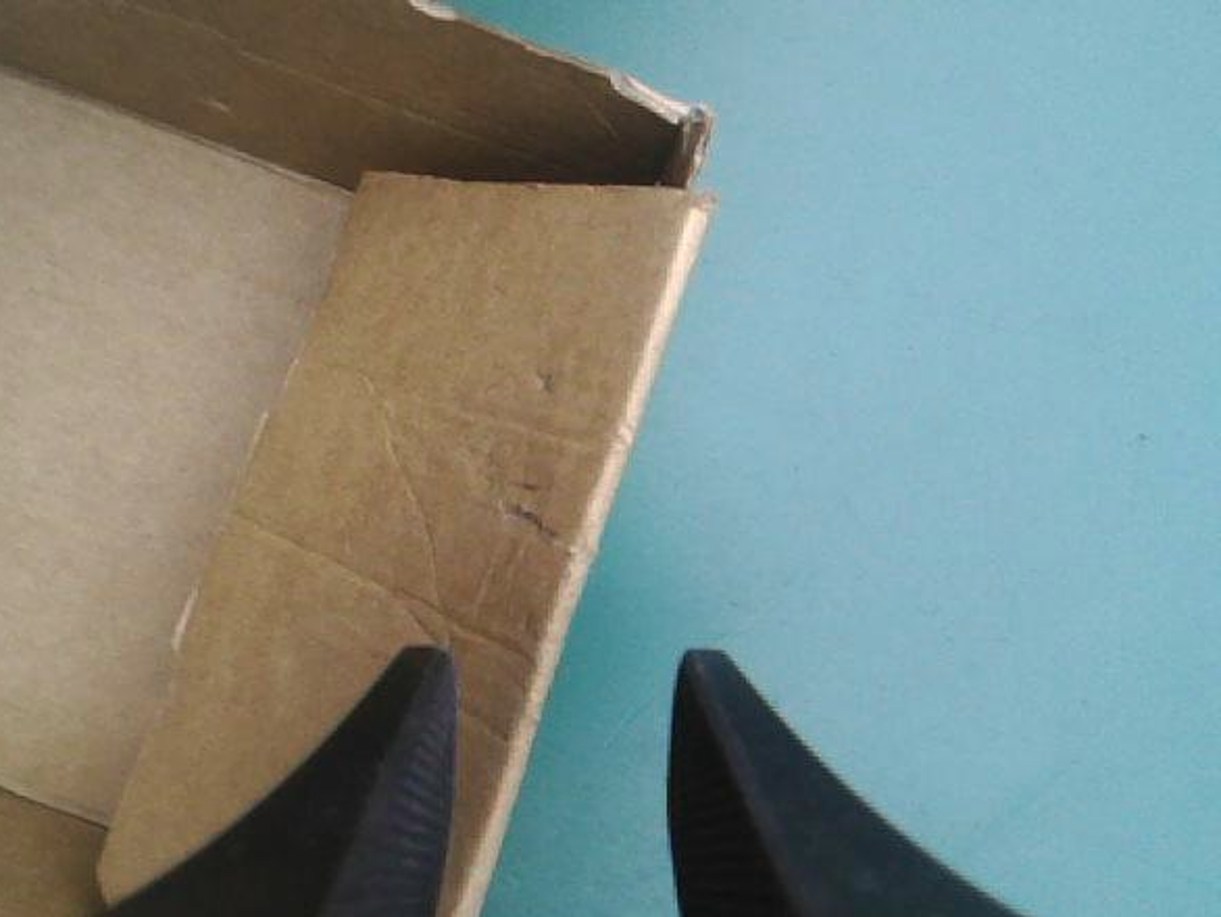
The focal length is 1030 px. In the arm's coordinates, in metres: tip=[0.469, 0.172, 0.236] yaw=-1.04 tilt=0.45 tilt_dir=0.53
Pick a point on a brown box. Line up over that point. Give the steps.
Brown box: at (242, 428)
Spot straight below the gripper: (561, 701)
Offset right in the image ≈ -0.080 m
Offset up in the image ≈ 0.049 m
Image right, in the arm's axes = (cos(yaw), sin(yaw)) = (cos(-1.04), sin(-1.04)) = (0.506, -0.862)
Image up, in the arm's axes = (-sin(yaw), cos(yaw)) = (0.862, 0.506)
Move = offset right × image right + offset up × image up = -0.080 × (0.506, -0.862) + 0.049 × (0.862, 0.506) = (0.002, 0.094) m
Target = tip + move = (0.469, 0.172) + (0.002, 0.094) = (0.471, 0.266) m
Length of the move = √(0.002² + 0.094²) = 0.094 m
Lined up to begin with (within 0.02 m)? 0.094 ≥ 0.02, so no
